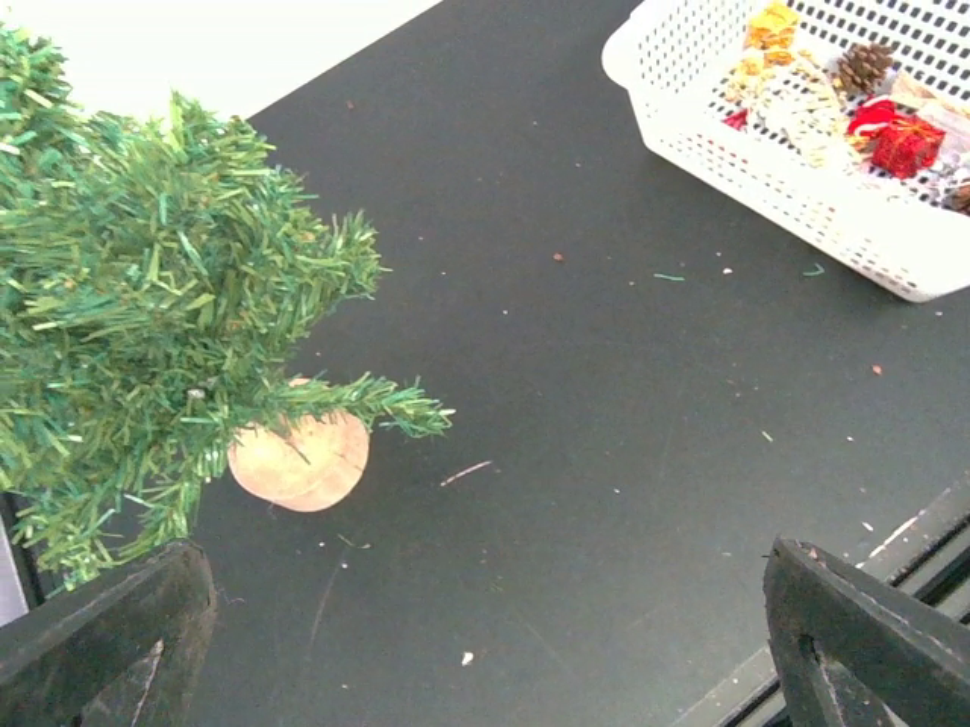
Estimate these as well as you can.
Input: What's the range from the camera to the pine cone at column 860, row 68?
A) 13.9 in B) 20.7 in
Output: B) 20.7 in
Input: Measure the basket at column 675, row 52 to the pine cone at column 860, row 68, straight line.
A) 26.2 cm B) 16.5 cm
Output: B) 16.5 cm
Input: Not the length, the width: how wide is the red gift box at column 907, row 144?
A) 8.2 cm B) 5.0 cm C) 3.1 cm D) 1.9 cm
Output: B) 5.0 cm
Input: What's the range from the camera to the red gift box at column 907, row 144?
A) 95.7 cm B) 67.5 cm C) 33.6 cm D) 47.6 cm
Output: D) 47.6 cm
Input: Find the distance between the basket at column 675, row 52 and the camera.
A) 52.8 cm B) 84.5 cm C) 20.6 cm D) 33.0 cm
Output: A) 52.8 cm
